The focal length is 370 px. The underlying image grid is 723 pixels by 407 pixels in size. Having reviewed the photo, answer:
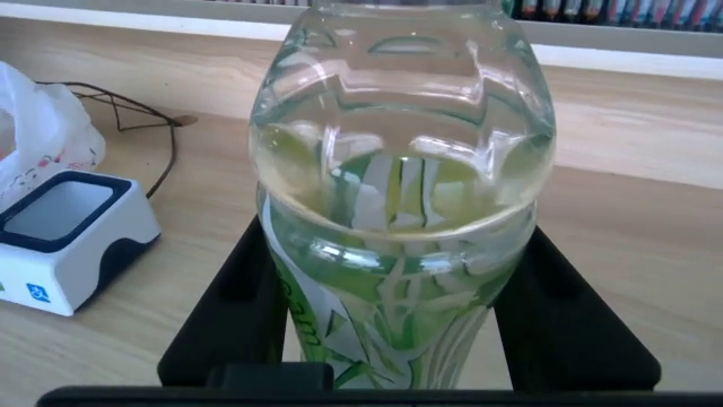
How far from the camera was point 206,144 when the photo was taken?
0.55 m

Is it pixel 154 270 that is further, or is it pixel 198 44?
pixel 198 44

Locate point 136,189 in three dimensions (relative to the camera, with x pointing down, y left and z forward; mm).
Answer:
(-11, 210, 343)

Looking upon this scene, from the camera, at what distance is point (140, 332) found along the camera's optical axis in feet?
0.97

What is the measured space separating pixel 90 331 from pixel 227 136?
13.62 inches

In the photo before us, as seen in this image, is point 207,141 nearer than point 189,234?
No

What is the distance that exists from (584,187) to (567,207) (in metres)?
0.06

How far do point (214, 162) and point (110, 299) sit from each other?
0.24 metres

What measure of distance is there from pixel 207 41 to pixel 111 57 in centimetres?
21.8

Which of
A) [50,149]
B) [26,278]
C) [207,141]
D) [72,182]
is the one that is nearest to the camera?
[26,278]

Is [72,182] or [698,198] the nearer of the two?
[72,182]

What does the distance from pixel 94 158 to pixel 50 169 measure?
7.1cm

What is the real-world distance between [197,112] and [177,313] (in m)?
0.44

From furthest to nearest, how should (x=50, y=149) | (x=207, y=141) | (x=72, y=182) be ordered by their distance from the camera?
(x=207, y=141) → (x=50, y=149) → (x=72, y=182)

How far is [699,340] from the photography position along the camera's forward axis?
29.0 cm

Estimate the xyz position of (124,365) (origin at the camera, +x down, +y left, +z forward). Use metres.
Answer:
(0.124, 0.177, 0.274)

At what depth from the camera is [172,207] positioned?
42.8cm

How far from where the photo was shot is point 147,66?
629mm

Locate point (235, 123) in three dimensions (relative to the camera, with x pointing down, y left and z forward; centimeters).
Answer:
(-12.9, 20.7, 61.0)

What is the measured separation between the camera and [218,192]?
45.1 centimetres

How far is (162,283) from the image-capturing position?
0.34 meters

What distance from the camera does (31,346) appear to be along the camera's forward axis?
286 millimetres

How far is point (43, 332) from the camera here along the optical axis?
295 millimetres
